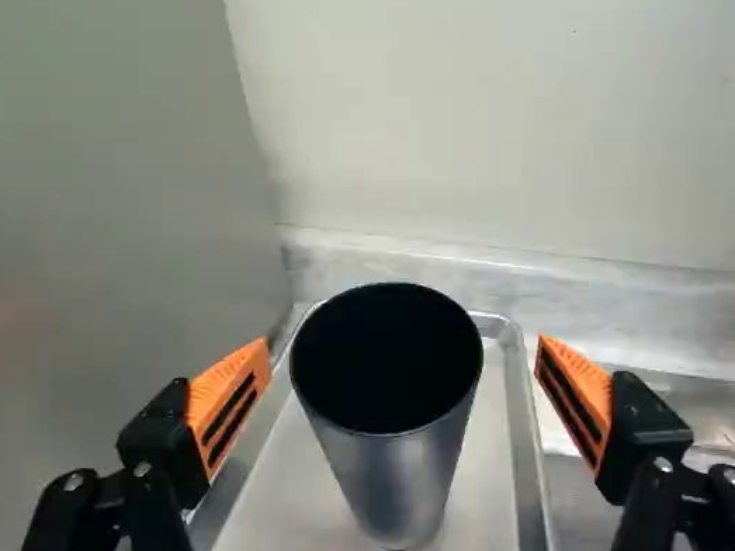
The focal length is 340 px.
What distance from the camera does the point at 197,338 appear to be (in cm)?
25.6

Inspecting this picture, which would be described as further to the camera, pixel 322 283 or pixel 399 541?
pixel 322 283

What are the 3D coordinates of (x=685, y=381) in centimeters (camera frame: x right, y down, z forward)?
(32.1, 10.8, 31.0)

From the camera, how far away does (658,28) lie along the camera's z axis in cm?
21.5

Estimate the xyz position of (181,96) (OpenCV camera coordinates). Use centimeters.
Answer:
(-11.1, -10.8, 21.1)

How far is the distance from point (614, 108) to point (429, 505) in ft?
1.03

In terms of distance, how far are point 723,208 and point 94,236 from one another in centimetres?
46.0

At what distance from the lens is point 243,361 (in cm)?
15.7

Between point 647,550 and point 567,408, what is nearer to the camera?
point 647,550

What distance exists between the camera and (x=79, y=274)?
0.17 m

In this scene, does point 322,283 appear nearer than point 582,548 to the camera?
No

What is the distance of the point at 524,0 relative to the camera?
0.23m

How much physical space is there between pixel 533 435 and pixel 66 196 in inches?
12.96

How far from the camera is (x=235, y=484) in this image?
26.8cm

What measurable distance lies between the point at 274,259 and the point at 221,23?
18.9 cm

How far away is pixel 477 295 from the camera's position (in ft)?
1.18

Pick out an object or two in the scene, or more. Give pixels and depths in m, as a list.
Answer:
- tray (290, 536): 0.242 m
- cup (406, 478): 0.146 m

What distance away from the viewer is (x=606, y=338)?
0.34m
